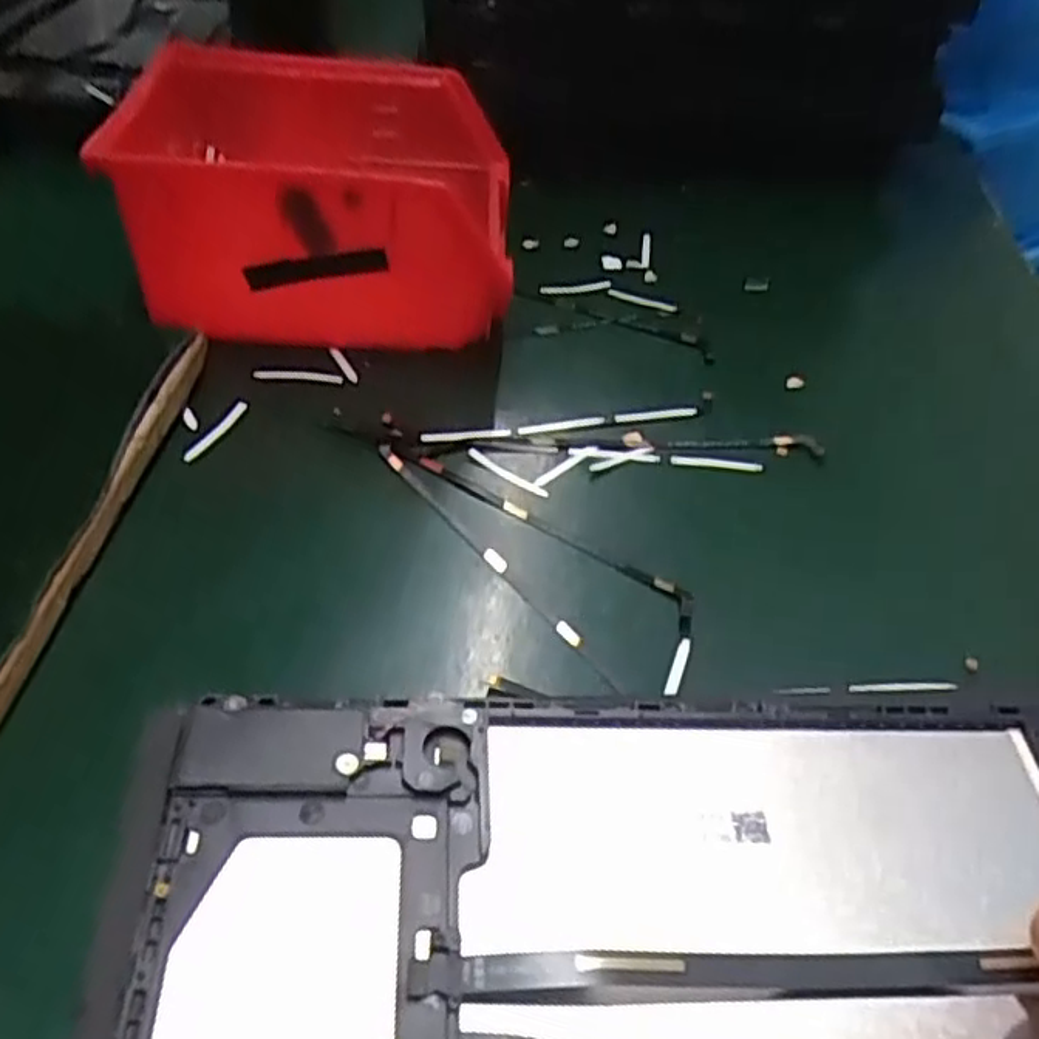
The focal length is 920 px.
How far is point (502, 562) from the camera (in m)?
0.289
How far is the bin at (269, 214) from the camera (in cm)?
36.6
